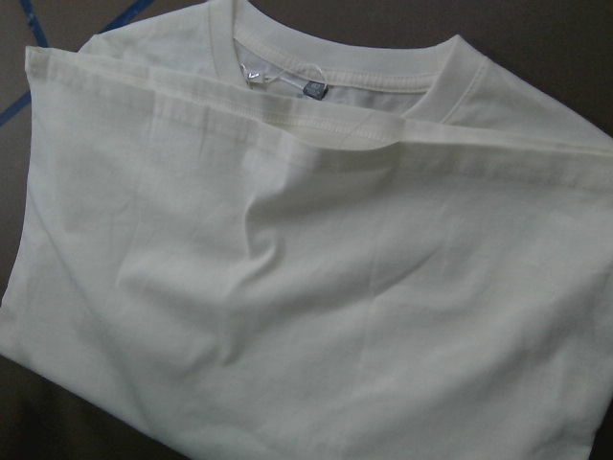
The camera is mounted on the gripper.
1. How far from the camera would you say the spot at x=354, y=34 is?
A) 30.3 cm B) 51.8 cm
A) 30.3 cm
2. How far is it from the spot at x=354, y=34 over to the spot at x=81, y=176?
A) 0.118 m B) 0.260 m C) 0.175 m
B) 0.260 m
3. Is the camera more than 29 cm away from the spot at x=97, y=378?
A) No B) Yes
B) Yes
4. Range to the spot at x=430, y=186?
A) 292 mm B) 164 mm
A) 292 mm
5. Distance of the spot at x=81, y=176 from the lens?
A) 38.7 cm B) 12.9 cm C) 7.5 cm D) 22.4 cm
A) 38.7 cm
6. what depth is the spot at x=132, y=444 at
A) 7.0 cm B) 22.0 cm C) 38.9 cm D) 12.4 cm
C) 38.9 cm
